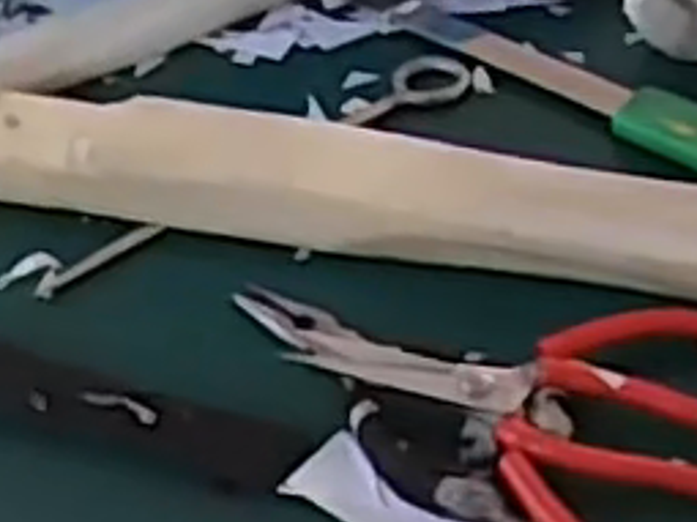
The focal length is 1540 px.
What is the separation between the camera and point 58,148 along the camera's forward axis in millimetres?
555

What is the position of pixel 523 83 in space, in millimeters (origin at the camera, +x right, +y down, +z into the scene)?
(67, -68, 588)

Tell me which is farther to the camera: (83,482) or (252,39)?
(252,39)

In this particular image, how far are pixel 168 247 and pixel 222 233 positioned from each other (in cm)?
2.2

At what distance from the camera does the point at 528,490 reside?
44.4 cm

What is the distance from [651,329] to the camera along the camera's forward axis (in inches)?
18.38

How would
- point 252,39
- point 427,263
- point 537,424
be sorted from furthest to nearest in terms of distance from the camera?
1. point 252,39
2. point 427,263
3. point 537,424

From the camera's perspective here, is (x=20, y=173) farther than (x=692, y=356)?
Yes

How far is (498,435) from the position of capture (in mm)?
456

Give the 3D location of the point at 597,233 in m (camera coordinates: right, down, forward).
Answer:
(0.082, -0.009, 0.500)

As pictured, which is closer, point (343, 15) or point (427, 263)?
point (427, 263)

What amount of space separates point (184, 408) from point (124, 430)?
19 mm

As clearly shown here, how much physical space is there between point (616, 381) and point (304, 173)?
5.31 inches

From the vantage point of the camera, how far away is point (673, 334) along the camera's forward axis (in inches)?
18.18

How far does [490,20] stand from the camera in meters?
0.64

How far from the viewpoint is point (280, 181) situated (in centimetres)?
53.4

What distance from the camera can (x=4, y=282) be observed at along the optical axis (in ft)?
1.80

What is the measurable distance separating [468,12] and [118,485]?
268mm

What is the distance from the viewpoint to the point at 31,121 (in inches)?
21.99

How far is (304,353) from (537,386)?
0.08 m

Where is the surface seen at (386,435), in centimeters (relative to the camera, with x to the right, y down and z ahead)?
(1.2, 5.2, 46.5)

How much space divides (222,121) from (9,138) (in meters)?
0.08

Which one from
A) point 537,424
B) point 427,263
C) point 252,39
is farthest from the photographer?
point 252,39
